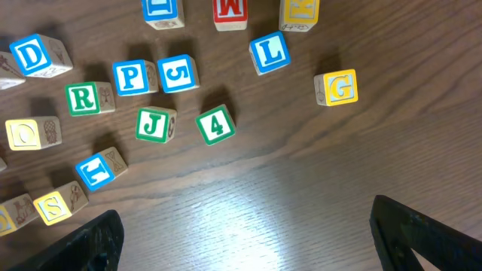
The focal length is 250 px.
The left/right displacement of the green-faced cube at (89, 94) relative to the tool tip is one hundred forty-one millimetres left.
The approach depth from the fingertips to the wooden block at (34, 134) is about one hundred thirty-nine millimetres.
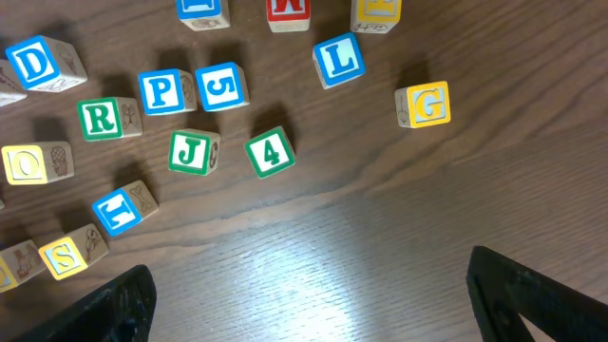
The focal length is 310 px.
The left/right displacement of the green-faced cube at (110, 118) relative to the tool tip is one hundred forty-one millimetres left.
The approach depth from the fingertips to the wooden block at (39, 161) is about one hundred thirty-nine millimetres.
